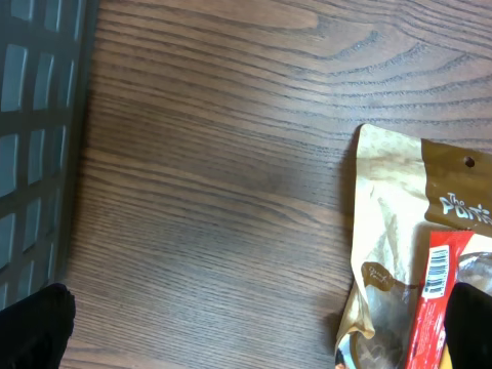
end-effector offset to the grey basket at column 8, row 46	10.3cm to the left; 6.4cm up; 8.1cm forward
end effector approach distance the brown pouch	11.9cm
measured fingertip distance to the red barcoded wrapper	15.7cm
